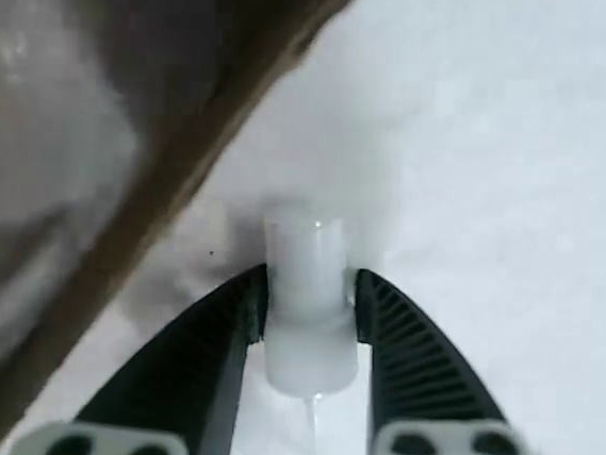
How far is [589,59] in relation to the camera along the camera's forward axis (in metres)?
0.120

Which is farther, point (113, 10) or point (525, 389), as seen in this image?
point (525, 389)

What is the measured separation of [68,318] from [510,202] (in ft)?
0.410

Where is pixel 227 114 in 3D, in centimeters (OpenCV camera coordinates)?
(-1.8, -2.8, 11.8)

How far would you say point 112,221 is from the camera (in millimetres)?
124

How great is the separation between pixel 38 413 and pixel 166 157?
87 mm

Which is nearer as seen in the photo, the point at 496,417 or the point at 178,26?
the point at 496,417

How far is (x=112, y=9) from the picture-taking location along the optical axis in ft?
0.360

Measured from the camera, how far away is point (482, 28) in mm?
114

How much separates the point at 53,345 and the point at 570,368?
0.153 m

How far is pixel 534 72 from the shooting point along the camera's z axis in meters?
0.119

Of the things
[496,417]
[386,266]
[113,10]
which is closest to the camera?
[496,417]

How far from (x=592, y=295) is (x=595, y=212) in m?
0.026

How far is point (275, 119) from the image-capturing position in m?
0.118

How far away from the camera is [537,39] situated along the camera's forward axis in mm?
116

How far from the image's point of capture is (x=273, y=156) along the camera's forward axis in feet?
0.397

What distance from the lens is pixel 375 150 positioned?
0.408 ft

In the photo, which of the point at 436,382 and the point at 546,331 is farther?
the point at 546,331

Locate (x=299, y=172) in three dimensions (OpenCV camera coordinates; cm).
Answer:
(-0.1, -1.4, 12.5)

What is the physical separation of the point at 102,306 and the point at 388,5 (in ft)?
0.345

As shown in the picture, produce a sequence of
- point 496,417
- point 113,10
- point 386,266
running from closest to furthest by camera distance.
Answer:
point 496,417 < point 113,10 < point 386,266

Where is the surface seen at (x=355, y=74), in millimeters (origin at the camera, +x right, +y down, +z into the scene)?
(13, -37, 116)
